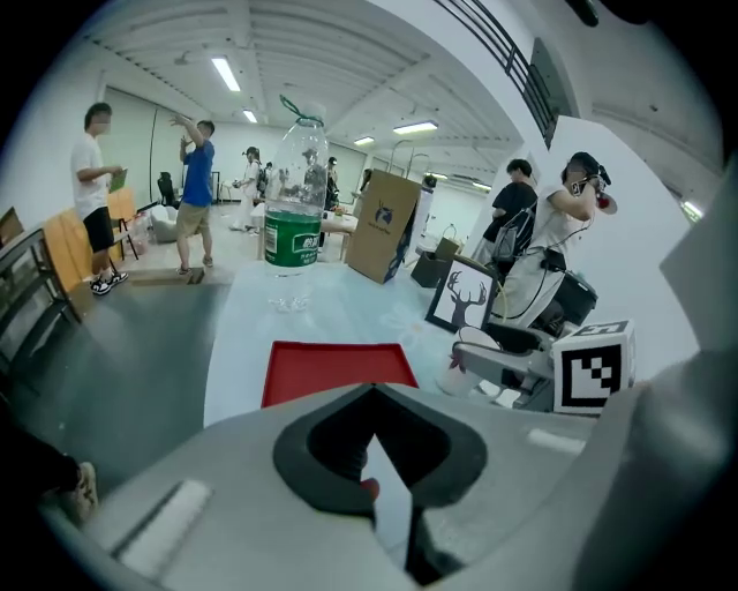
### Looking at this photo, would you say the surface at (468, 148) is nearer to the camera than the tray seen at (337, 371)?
No

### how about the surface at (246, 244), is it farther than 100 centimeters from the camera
Yes

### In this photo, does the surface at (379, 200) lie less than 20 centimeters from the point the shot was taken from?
No

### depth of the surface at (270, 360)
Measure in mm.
196 millimeters

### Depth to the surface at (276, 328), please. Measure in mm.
256 millimeters

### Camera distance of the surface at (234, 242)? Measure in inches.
88.2 inches

